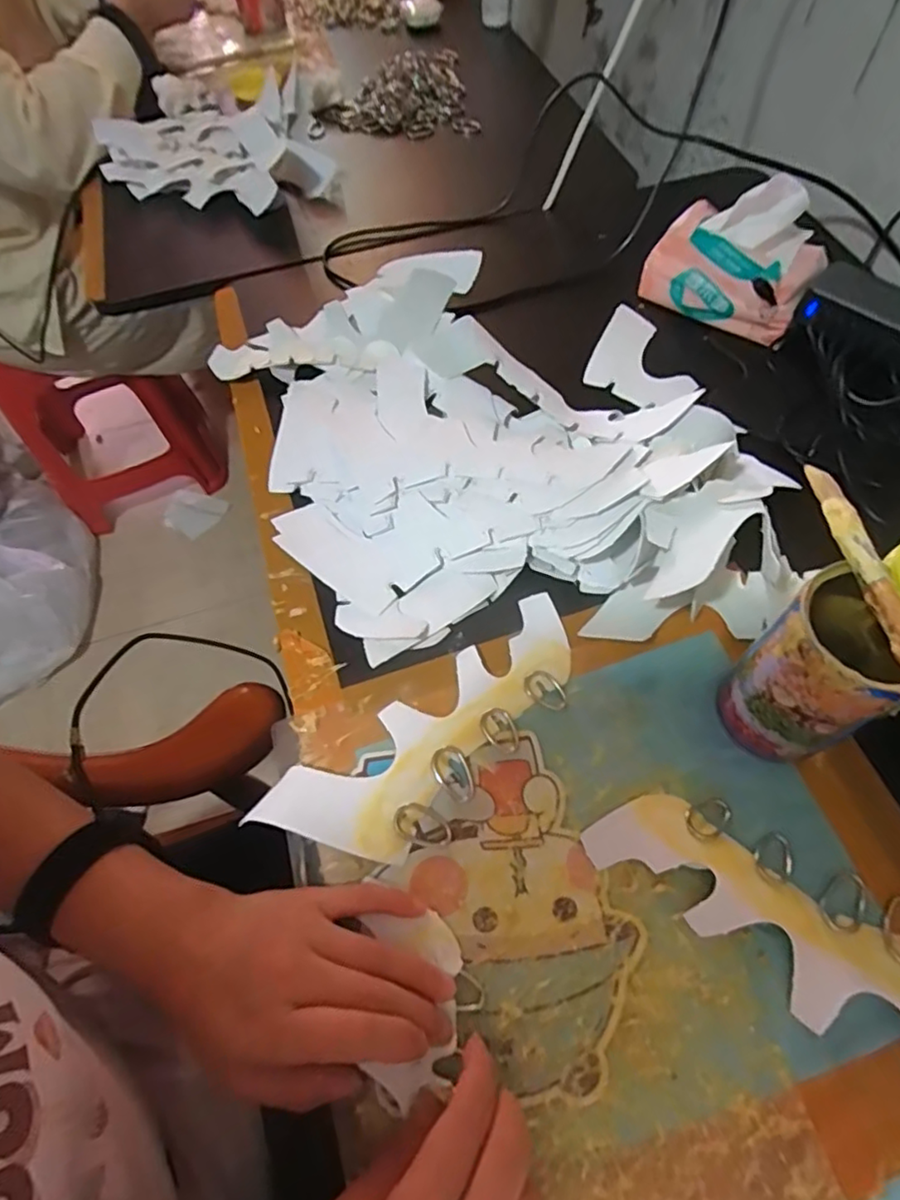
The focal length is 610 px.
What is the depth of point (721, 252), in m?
0.492
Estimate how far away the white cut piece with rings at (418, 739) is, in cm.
37.3
